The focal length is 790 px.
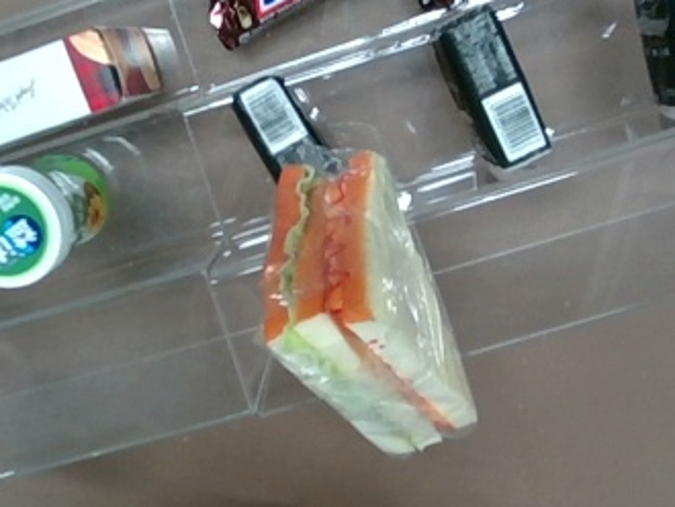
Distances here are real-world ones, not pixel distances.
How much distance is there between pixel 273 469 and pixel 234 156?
0.737 feet

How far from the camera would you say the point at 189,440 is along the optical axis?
56.2 centimetres

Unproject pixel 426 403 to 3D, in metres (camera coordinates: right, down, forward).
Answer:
(0.038, 0.064, 0.339)

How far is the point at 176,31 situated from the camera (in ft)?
1.63

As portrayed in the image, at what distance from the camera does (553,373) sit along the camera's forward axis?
543 millimetres

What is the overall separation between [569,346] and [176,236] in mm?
276

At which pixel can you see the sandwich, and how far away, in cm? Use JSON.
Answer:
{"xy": [361, 301], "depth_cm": 26.8}

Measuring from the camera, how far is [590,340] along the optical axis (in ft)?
1.76

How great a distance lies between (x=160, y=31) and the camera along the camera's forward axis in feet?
1.63

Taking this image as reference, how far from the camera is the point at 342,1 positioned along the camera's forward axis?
1.592ft

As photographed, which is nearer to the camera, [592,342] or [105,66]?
[105,66]

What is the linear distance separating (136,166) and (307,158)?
185mm

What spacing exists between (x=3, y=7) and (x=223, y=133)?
0.534 ft

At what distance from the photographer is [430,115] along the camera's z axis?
1.658ft

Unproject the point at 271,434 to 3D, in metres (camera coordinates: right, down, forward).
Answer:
(-0.047, 0.128, 0.558)

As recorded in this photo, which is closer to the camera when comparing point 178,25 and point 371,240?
point 371,240

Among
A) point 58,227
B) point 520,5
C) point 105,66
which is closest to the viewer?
point 58,227

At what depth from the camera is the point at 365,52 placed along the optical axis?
495mm
